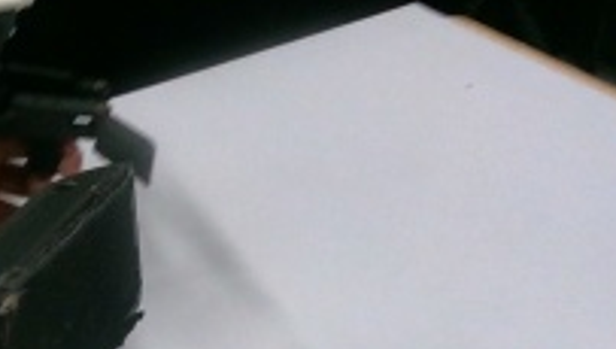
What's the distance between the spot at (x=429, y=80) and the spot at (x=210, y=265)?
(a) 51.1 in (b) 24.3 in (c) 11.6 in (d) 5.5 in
c
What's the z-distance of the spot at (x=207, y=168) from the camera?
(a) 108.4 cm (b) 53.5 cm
b
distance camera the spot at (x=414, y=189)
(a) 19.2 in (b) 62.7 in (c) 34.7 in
a
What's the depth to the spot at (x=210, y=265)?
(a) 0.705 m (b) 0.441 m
b
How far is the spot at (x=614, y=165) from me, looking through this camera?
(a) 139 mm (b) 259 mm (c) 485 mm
c
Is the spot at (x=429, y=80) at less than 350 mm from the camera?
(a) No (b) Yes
a
